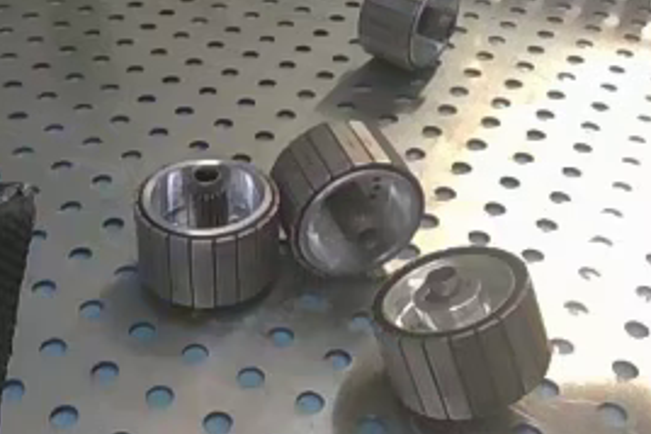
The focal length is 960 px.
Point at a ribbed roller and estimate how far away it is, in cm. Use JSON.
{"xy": [457, 318], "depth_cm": 19.4}
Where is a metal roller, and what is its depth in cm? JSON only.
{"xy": [348, 190], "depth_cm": 23.5}
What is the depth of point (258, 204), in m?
0.23
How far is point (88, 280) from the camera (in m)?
0.24
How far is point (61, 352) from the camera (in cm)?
21.8
